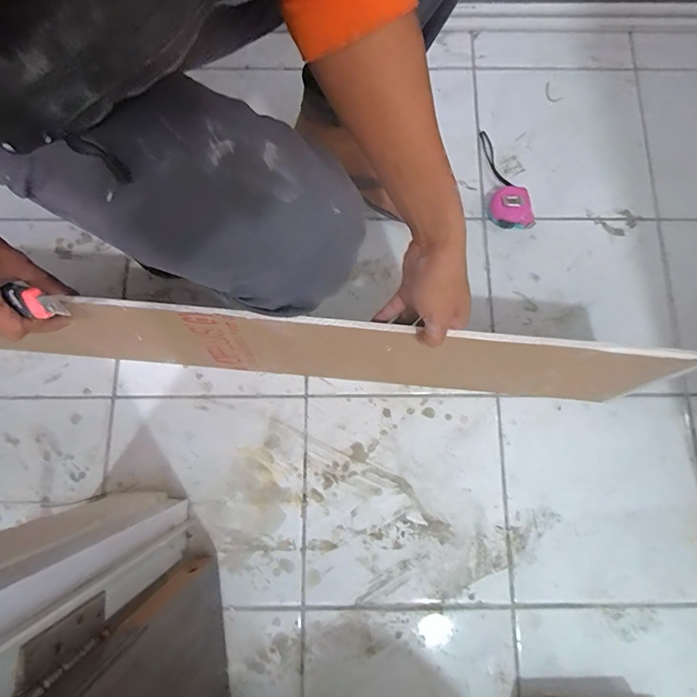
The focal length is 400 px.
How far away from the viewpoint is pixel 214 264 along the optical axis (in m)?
0.327

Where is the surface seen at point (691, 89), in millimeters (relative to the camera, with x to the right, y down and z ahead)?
(633, -477, 742)

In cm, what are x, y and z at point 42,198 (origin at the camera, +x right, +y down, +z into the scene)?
(-27.8, -13.6, 36.5)

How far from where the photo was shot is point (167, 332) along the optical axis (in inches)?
20.19

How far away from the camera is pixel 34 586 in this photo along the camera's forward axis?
307 mm

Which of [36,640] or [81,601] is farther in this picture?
[81,601]

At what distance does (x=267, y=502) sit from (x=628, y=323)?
2.057ft

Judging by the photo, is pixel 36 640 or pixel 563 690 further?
pixel 563 690

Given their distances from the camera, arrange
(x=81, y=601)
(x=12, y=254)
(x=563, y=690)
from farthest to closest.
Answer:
(x=563, y=690)
(x=12, y=254)
(x=81, y=601)

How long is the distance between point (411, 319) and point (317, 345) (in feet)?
0.500

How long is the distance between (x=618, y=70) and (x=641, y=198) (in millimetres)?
260

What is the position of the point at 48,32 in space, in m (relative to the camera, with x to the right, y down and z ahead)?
(-0.166, -0.175, 0.223)

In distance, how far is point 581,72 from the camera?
72.7cm

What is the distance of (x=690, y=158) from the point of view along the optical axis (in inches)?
28.84

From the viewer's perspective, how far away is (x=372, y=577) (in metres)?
0.580

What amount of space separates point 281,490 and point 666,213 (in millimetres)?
806

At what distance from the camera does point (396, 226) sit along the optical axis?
0.677 metres

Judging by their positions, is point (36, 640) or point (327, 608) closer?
point (36, 640)

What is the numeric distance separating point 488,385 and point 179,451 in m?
0.476

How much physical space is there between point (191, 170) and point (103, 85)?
71 mm

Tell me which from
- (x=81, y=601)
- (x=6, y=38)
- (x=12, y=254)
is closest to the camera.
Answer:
(x=6, y=38)

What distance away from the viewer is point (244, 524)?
0.594 meters

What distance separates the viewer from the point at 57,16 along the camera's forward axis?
0.221 metres
